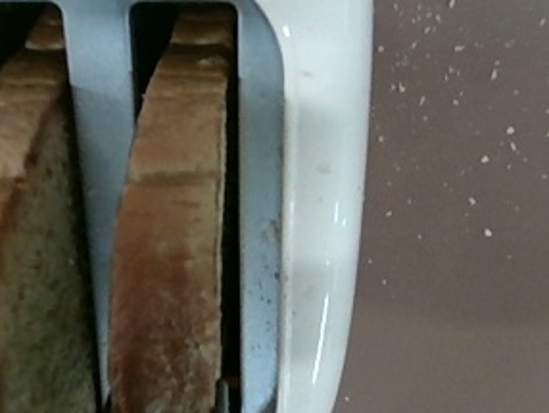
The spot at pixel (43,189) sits 159 mm from the camera.
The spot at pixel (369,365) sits 416 mm from the camera.
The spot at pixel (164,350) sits 129 mm from the camera.
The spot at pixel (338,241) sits 195 mm from the camera.
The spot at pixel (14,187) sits 146 mm from the camera.
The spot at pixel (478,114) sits 347 mm from the camera.
